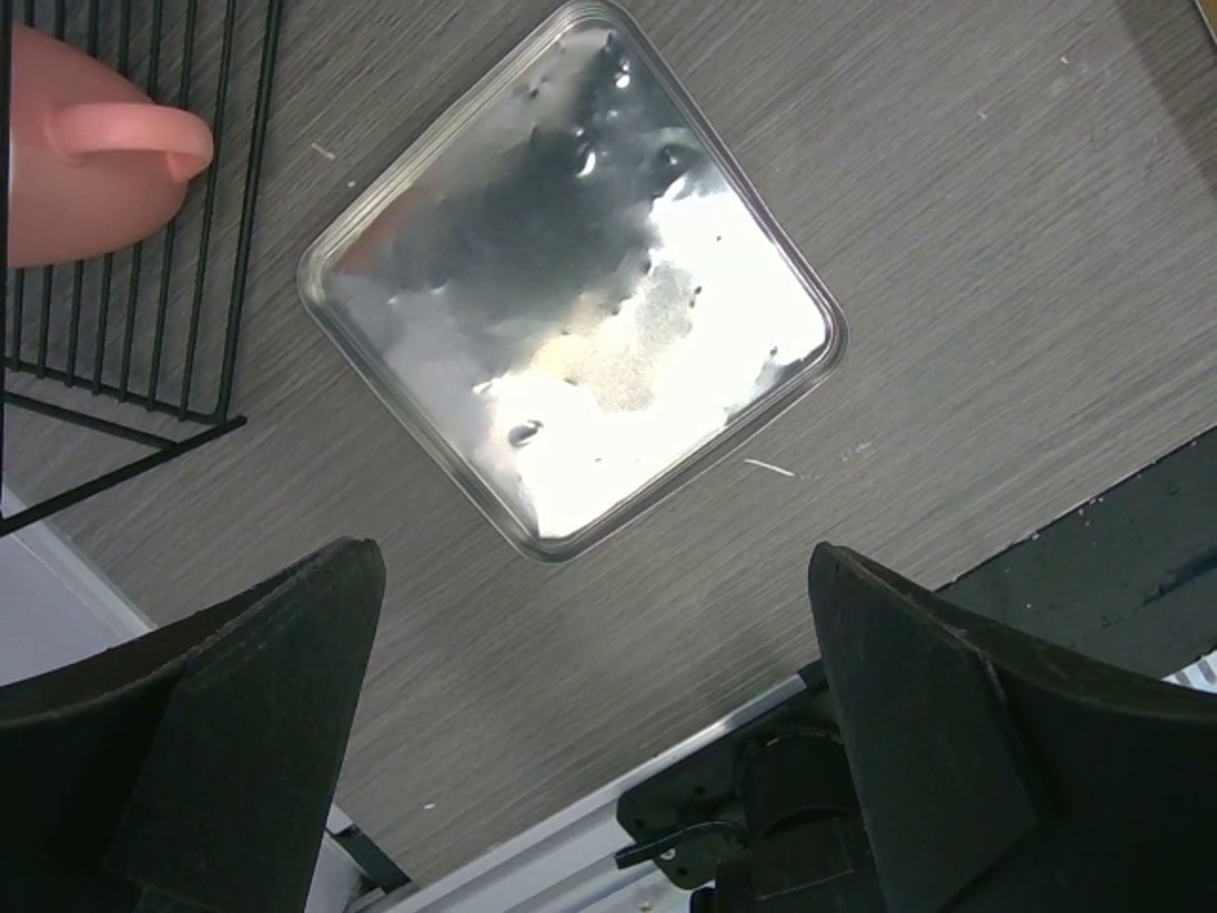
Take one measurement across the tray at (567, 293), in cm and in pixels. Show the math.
Real size ~ 19.0 cm
Edges: (438, 122), (705, 466)
Apparent size = sqrt((705 - 438)**2 + (466 - 122)**2) = 435 px
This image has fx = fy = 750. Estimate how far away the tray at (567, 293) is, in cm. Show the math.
Distance = focal length * real size / apparent size = 750 * 19.0 / 435 = 32.8 cm
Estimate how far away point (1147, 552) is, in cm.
34.5
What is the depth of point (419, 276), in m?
0.333
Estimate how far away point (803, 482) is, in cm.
35.0
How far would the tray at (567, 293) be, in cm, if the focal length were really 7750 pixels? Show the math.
Distance = focal length * real size / apparent size = 7750 * 19.0 / 435 = 338.5 cm
